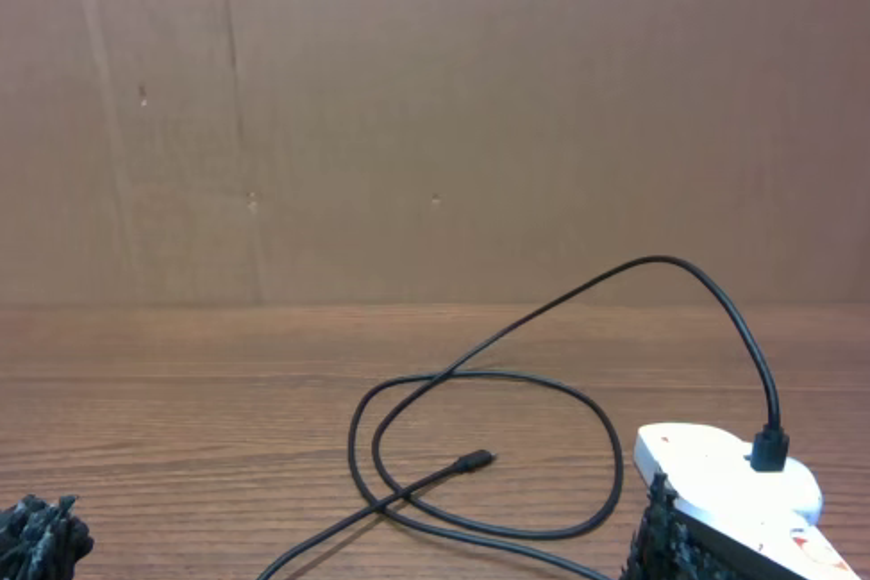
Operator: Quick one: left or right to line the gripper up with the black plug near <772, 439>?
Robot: right
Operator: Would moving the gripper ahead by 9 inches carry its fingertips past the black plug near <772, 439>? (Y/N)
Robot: Y
